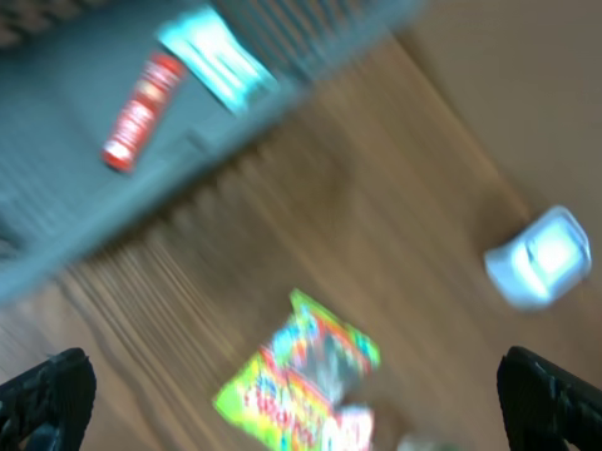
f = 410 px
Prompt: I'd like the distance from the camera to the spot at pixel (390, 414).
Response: About 54.1 cm.

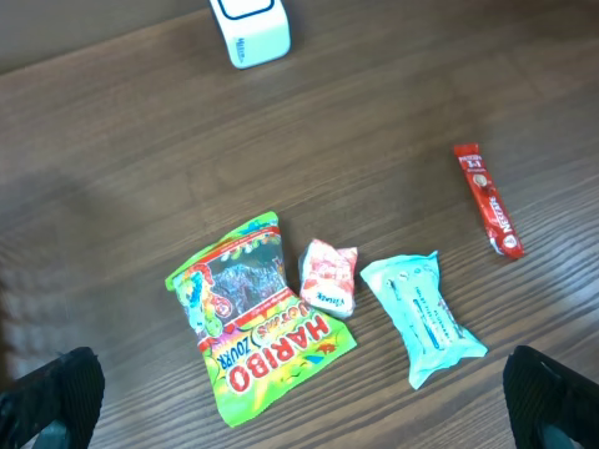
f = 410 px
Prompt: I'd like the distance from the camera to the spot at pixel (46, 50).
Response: About 59.4 cm.

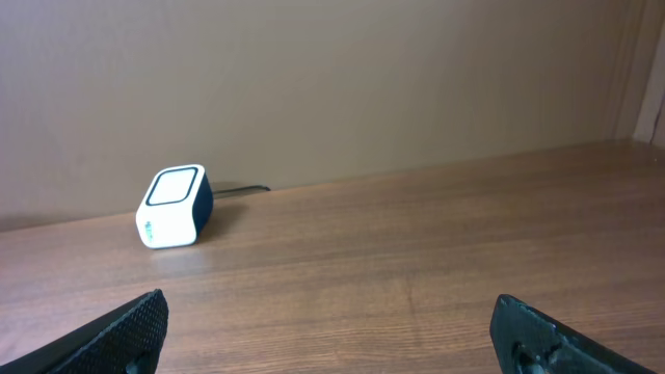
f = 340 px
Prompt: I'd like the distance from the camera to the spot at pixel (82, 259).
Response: About 52.1 cm.

